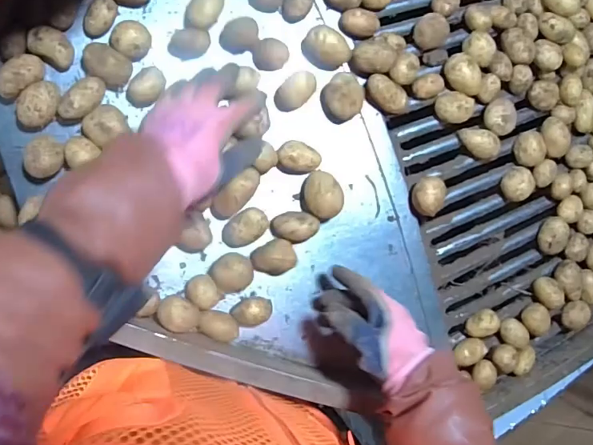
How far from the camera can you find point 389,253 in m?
0.593

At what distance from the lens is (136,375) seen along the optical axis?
453mm

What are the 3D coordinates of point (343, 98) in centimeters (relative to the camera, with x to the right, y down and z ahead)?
(5.4, -13.5, 52.9)

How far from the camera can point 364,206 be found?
1.910 ft

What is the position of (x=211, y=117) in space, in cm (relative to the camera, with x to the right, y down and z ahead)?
(-7.8, -9.9, 45.0)

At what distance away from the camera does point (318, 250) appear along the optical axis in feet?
1.878

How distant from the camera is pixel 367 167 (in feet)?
1.905

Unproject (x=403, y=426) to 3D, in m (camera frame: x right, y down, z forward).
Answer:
(0.103, 0.183, 0.417)

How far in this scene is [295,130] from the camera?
1.851 ft

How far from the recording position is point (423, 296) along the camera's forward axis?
23.78 inches

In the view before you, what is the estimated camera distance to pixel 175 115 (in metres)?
0.446

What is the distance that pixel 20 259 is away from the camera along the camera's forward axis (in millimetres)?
297
